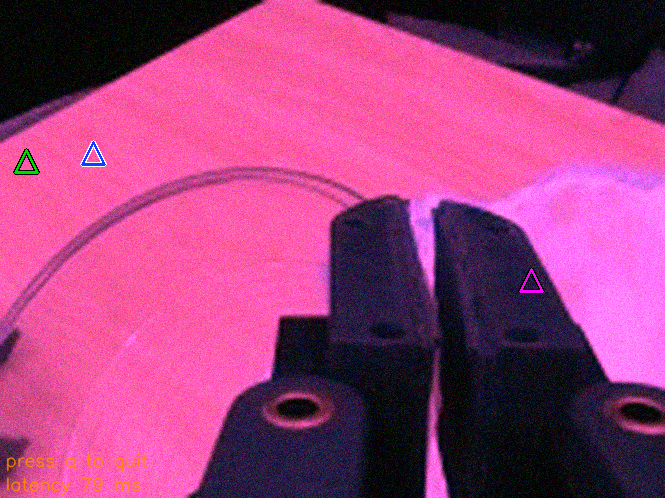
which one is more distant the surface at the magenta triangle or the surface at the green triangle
the surface at the green triangle
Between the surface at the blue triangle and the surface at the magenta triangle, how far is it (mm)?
about 549 mm
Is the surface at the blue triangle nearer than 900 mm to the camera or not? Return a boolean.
true
